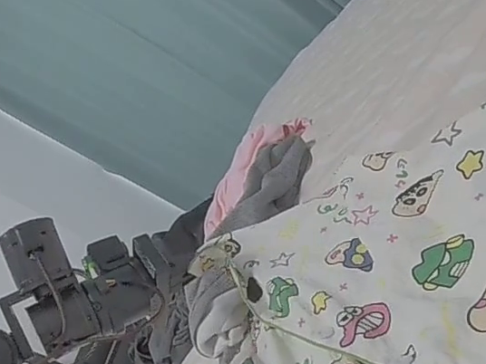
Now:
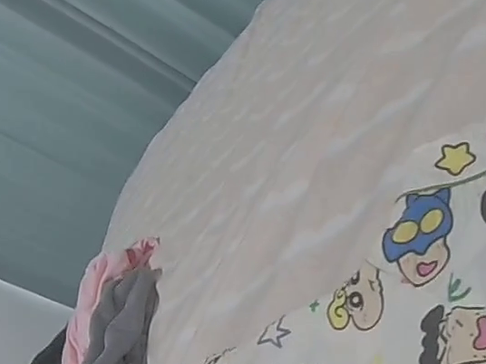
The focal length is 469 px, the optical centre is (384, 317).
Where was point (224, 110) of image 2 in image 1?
[383, 17]
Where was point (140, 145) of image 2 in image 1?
[282, 64]
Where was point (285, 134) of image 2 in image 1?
[450, 21]
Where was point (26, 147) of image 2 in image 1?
[174, 56]
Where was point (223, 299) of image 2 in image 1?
[388, 136]
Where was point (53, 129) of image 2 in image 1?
[202, 41]
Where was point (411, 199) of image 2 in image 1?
out of view
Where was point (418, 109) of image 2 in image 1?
out of view
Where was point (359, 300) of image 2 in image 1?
out of view
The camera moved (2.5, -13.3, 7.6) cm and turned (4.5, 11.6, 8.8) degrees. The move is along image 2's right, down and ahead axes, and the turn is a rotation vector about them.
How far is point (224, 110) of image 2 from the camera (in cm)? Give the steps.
Same point in image 1: (383, 17)
Lens distortion: too large to triangulate
Depth by eye ≈ 75.2 cm
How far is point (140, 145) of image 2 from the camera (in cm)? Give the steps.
Same point in image 1: (282, 64)
Lens distortion: too large to triangulate
Depth by eye ≈ 159.6 cm
